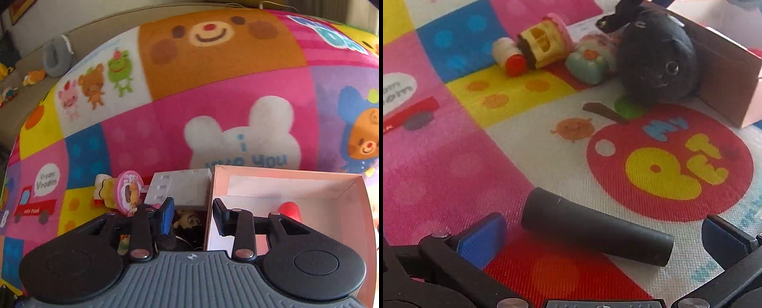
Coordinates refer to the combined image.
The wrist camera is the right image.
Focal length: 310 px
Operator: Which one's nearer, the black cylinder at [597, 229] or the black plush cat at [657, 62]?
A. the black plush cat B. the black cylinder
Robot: B.
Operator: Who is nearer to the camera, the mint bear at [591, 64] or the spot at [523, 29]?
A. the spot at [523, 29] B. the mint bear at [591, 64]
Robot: B.
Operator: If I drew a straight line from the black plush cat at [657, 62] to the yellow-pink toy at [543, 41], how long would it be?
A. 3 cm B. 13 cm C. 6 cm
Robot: B.
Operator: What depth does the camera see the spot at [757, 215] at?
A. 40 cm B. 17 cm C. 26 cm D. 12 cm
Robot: B.
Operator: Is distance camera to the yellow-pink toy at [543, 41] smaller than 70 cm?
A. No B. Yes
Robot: B.
